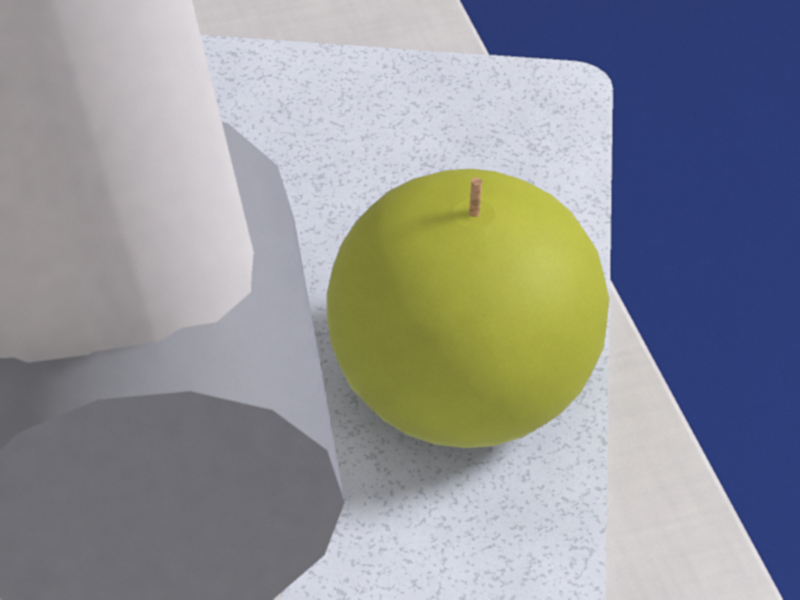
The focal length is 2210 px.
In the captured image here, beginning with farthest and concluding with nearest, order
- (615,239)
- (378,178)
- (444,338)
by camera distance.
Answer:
(615,239) → (378,178) → (444,338)

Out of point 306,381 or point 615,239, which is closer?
point 306,381

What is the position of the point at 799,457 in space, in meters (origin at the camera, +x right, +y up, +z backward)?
(0.243, -0.096, -1.345)

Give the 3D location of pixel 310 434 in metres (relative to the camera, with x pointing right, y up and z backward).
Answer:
(-0.012, -0.018, -0.304)

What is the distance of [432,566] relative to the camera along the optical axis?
0.518 m

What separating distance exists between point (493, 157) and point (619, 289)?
2.728ft

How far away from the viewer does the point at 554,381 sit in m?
0.512

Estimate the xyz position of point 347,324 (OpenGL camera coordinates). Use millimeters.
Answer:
(-12, -6, -516)

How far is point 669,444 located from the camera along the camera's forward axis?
0.548m

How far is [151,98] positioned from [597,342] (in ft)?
0.857

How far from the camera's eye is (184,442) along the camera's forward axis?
0.300m

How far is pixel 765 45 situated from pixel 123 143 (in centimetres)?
138.9

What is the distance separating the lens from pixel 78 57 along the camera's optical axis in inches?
10.32

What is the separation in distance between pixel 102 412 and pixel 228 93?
35.0 cm

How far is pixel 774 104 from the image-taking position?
1574 mm

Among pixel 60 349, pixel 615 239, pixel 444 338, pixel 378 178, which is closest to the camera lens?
pixel 60 349

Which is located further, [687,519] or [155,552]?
[687,519]

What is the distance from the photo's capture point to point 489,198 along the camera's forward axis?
1.691ft

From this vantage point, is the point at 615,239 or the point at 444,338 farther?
the point at 615,239

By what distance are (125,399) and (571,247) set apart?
0.779ft

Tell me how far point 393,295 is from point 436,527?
6.0cm

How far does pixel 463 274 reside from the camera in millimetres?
502

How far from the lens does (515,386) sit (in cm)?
50.7
